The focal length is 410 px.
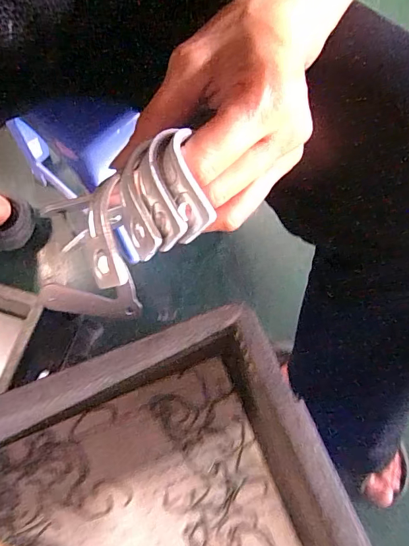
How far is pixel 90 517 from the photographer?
328mm

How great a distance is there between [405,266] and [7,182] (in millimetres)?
693

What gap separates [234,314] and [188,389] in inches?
4.93

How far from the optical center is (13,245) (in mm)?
666

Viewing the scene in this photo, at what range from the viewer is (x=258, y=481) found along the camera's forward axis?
32.8cm

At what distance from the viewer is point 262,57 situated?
0.16 m

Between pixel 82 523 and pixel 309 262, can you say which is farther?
pixel 309 262

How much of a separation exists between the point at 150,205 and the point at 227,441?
0.26m

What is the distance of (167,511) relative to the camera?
326mm

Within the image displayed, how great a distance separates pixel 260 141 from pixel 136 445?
0.28 m

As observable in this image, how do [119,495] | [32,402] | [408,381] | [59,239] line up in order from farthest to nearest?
[59,239]
[119,495]
[408,381]
[32,402]

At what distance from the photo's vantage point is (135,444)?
0.34m

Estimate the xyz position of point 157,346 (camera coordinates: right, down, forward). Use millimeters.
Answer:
(-30, 46, 256)

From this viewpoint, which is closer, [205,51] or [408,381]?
[205,51]

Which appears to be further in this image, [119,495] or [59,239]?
[59,239]

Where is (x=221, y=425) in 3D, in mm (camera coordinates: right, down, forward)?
(15, 127, 342)

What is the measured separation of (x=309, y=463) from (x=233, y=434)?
0.386 feet

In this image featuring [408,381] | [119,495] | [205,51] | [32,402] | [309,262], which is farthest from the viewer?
[309,262]

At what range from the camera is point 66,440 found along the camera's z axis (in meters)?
0.34

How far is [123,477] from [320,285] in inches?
8.92

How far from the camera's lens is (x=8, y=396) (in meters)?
0.25

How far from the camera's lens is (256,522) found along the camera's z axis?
0.32 meters

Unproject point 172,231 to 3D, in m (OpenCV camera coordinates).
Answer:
(-0.011, -0.014, 0.136)
